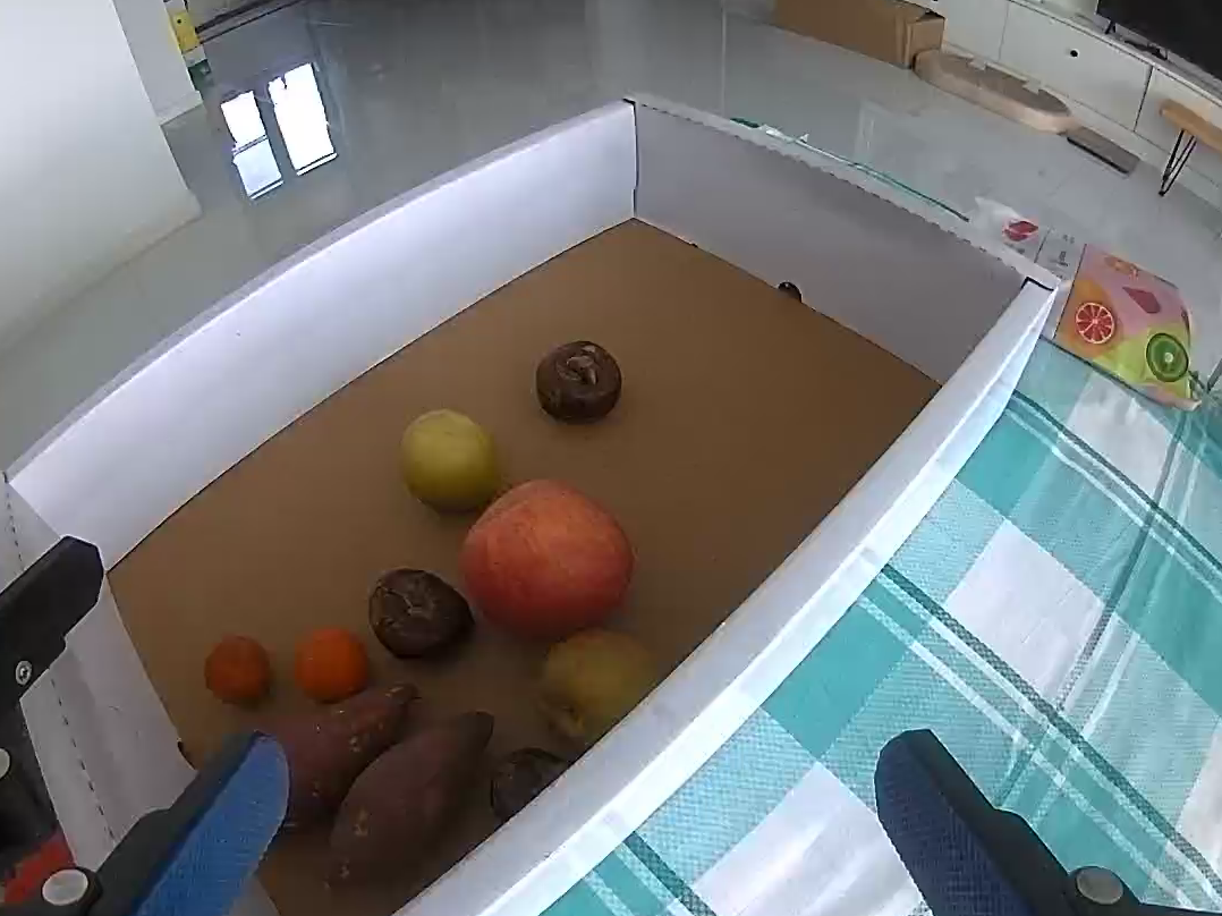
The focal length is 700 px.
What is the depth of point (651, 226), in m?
0.48
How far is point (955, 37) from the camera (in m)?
1.91
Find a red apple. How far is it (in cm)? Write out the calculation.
Pixel: (544, 565)
Opposite edges: (482, 515), (611, 613)
Apparent span = √((611 − 482)² + (613 − 515)²) = 162 px
True span ≈ 6.4 cm
Distance from the camera = focal length × true span / apparent span = 700 × 6.4 / 162 = 27.7 cm
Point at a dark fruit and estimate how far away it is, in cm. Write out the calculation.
Pixel: (576, 380)
Opposite edges: (536, 381), (621, 381)
Apparent span = 621 − 536 = 85 px
True span ≈ 4.5 cm
Distance from the camera = focal length × true span / apparent span = 700 × 4.5 / 85 = 37.1 cm
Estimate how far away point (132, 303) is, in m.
1.48
